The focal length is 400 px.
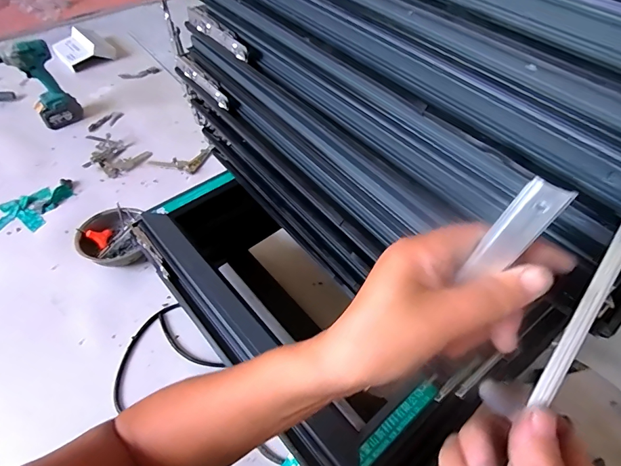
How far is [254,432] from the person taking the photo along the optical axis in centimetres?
26.9

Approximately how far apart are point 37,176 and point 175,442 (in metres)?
1.25

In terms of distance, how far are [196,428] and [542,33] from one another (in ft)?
1.13

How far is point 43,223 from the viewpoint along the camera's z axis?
1.05 m

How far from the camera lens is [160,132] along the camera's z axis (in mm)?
1304

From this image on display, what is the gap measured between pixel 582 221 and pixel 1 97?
1792 millimetres

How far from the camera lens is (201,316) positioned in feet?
2.17

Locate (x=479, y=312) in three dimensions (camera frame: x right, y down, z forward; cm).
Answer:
(8.7, 4.1, 21.0)

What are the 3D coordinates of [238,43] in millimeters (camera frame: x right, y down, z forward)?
(-88, -228, 476)

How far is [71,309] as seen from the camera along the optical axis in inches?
35.52

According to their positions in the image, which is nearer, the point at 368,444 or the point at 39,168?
the point at 368,444

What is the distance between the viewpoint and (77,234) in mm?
953

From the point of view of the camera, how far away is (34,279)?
918 mm

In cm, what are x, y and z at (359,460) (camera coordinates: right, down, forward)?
(5.5, 25.5, 44.9)

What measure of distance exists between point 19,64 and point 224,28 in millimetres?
1053

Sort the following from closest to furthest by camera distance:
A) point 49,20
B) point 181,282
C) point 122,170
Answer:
point 181,282
point 122,170
point 49,20

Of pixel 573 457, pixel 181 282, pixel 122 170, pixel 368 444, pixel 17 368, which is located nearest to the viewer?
pixel 573 457

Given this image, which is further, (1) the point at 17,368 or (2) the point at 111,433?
(1) the point at 17,368

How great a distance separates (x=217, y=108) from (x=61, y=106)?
1.06 metres

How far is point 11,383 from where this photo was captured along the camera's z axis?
797mm

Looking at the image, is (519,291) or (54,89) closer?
(519,291)

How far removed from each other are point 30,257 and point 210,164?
532 millimetres

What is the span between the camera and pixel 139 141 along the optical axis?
127.2 centimetres
